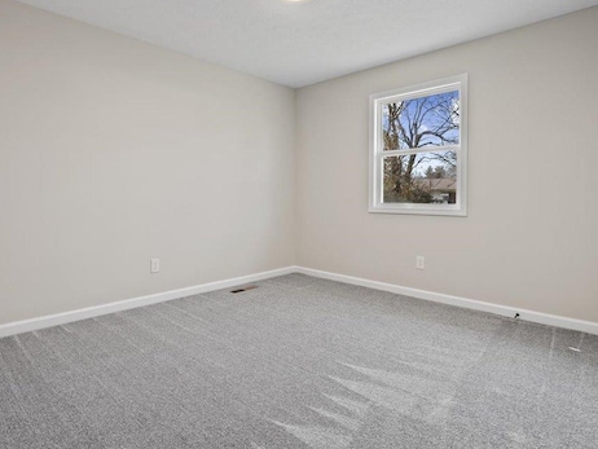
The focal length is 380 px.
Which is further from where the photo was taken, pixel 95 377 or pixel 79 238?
pixel 79 238

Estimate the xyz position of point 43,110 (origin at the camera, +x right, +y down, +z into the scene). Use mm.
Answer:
(-1986, -891, 2910)

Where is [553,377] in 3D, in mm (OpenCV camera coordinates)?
(1466, 873, 2248)

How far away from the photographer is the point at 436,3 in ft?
8.89

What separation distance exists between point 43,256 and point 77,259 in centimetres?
25

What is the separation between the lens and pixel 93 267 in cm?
327

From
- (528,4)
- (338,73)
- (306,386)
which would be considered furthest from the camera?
(338,73)

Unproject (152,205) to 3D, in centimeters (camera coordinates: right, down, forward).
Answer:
(-141, -20, 364)

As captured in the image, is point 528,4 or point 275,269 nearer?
point 528,4

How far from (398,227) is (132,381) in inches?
112

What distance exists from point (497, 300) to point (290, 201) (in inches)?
105

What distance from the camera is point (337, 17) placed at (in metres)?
2.95

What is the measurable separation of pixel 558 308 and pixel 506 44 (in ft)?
7.30

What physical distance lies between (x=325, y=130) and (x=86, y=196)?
9.00 ft

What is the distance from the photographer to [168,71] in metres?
3.66

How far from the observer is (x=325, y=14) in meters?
2.91

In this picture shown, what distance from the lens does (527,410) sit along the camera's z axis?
191cm

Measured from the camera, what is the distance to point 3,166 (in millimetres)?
2745

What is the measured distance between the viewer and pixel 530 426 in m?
1.79

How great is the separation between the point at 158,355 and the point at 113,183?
1641 millimetres

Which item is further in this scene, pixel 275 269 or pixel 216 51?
pixel 275 269

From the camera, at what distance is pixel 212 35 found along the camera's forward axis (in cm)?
331

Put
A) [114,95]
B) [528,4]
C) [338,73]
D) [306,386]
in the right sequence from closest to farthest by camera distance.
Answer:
[306,386] → [528,4] → [114,95] → [338,73]
